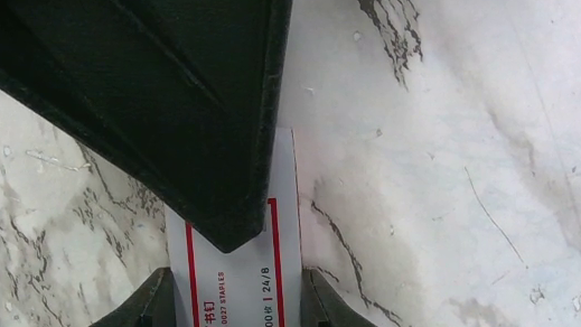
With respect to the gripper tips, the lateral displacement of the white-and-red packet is 0.1 inches left.
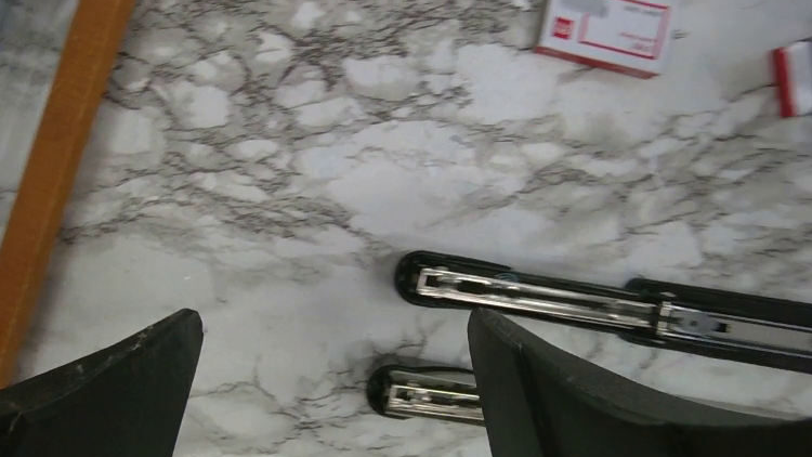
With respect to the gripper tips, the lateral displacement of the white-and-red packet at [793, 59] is 9.5 inches right.
